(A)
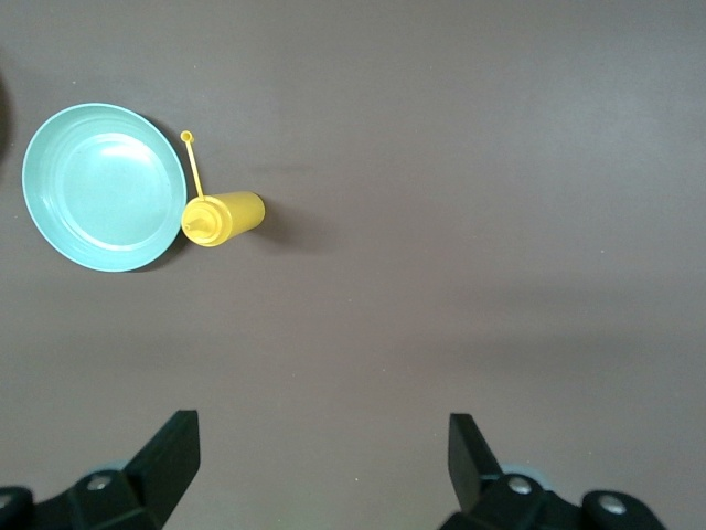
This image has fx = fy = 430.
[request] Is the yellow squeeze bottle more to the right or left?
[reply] Left.
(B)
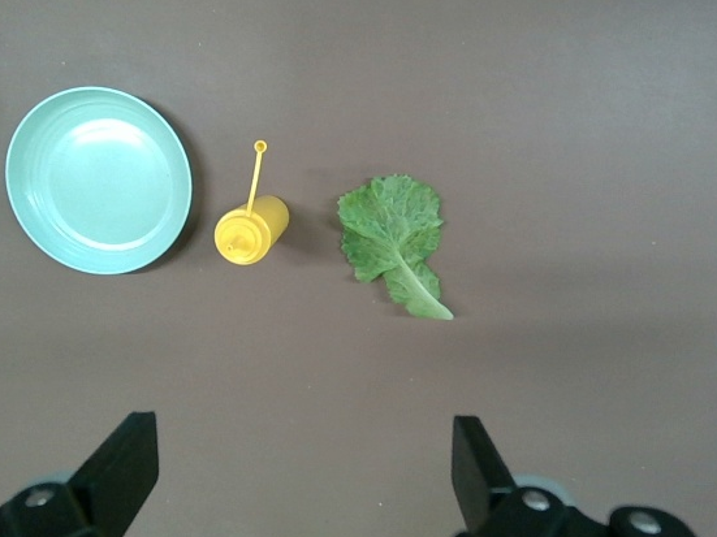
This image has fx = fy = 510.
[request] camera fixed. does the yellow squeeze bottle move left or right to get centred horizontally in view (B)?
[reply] Right.
